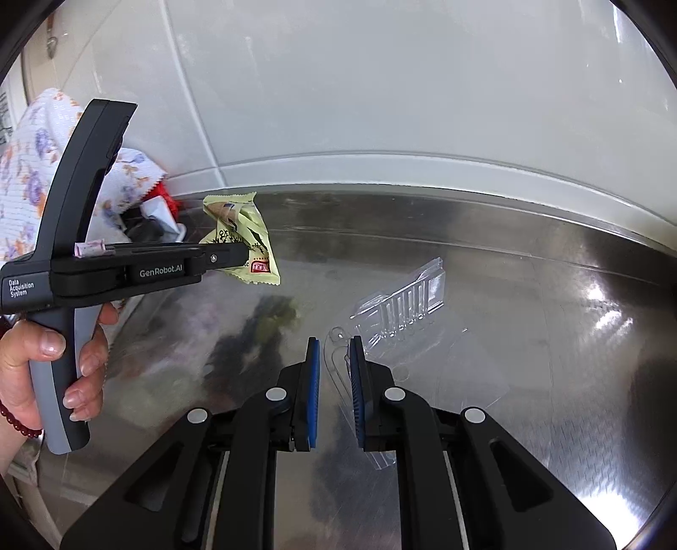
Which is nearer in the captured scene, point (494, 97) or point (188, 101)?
point (494, 97)

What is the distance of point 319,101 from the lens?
0.569 feet

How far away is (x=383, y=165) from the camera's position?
20.2 cm

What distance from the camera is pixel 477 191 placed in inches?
7.43

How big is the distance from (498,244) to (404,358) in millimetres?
139

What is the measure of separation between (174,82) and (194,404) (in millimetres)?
306

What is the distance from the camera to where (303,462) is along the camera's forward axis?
4.98 inches

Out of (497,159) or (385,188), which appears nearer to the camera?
(497,159)

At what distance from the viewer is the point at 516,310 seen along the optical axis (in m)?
0.17

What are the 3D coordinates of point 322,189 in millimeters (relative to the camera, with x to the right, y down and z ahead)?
(-14, -82, 232)

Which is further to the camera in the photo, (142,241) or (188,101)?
(142,241)

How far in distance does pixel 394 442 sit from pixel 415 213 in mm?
192

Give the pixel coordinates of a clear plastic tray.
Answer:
[406, 305]

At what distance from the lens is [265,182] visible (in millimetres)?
253

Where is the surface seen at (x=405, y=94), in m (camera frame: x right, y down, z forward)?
(0.050, -0.133, 0.151)

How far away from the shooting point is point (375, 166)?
0.21 meters

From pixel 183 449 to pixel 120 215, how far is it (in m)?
0.34

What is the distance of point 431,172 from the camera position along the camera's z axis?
19.2 centimetres
